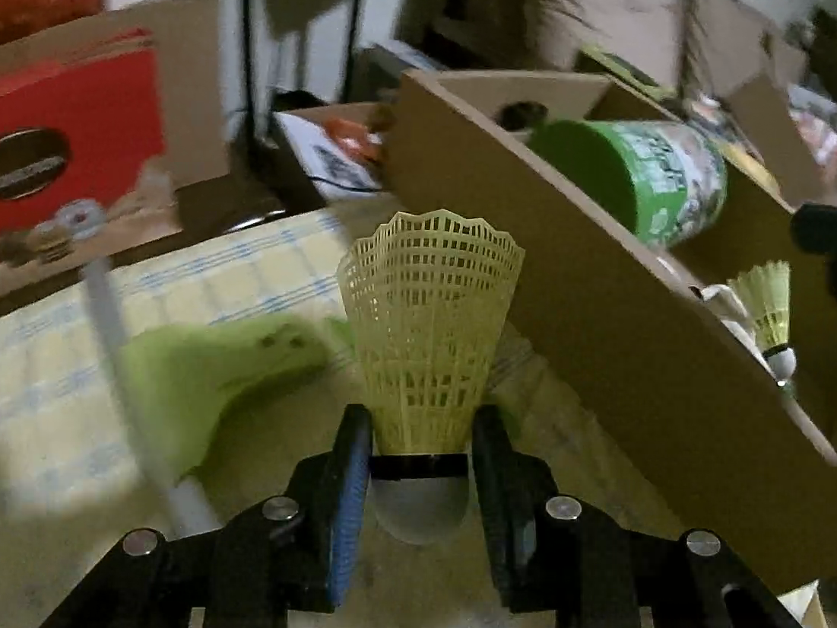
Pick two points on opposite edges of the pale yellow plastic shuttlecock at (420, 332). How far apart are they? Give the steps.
Physical size ≈ 4.1 cm
Opposite edges: (346, 311), (493, 354)
Apparent size = sqrt((493 - 346)^2 + (354 - 311)^2) = 153 px
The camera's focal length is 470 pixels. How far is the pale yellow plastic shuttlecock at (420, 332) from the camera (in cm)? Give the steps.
Distance from the camera = focal length * physical size / apparent size = 470 * 4.1 / 153 = 12.6 cm
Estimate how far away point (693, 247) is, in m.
0.360
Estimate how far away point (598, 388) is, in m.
0.225
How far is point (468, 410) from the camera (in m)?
0.118
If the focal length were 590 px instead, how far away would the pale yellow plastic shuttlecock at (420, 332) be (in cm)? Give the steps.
Distance from the camera = focal length * physical size / apparent size = 590 * 4.1 / 153 = 15.8 cm
